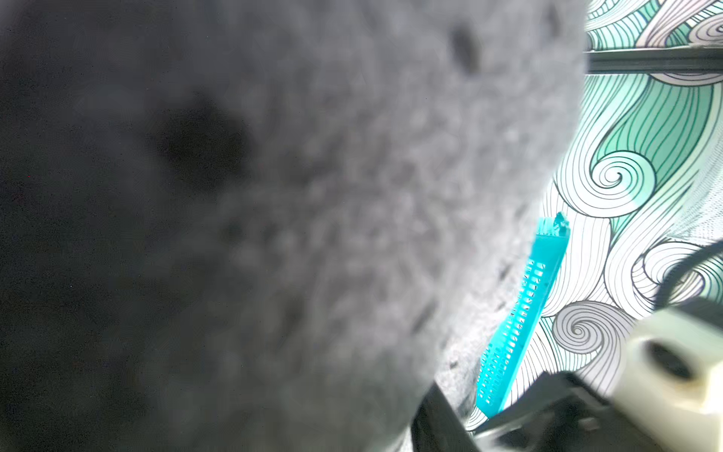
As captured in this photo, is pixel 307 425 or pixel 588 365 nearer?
pixel 307 425

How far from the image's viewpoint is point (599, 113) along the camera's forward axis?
533 mm

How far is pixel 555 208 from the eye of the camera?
1.900 ft

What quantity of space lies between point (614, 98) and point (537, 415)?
0.650 metres

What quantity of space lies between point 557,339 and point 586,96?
20.19 inches

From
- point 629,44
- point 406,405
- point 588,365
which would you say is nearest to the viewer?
point 406,405

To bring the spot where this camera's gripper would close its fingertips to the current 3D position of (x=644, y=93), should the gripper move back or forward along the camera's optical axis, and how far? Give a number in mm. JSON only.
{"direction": "forward", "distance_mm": 402}

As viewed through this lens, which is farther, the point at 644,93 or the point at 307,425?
the point at 644,93

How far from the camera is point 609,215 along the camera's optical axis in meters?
0.533

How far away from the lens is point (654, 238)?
0.497 meters

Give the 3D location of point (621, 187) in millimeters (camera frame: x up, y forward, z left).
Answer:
(77, 521, -545)

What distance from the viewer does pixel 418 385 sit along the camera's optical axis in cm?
7.3

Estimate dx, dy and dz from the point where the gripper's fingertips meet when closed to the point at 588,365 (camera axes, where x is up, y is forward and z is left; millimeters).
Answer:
(-240, 472, -519)

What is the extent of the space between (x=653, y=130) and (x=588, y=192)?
145mm

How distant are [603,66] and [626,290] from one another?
43.6 centimetres

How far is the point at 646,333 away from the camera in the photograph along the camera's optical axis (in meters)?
0.129

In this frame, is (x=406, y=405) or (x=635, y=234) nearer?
(x=406, y=405)

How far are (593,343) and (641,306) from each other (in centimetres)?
11.5

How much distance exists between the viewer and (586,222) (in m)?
0.553

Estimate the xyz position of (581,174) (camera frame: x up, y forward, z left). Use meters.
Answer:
(0.107, 0.555, -0.491)

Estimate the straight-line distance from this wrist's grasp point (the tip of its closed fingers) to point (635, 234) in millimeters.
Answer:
701

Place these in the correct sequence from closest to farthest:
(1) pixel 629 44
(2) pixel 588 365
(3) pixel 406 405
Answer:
(3) pixel 406 405
(1) pixel 629 44
(2) pixel 588 365

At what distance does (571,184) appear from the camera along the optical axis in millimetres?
564

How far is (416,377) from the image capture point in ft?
0.237

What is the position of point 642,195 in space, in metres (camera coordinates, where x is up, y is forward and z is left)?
(0.059, 0.505, -0.570)

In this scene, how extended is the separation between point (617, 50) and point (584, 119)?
0.393 ft

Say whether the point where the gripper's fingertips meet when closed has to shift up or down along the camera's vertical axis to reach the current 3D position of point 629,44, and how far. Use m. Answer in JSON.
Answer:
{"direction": "up", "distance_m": 0.376}
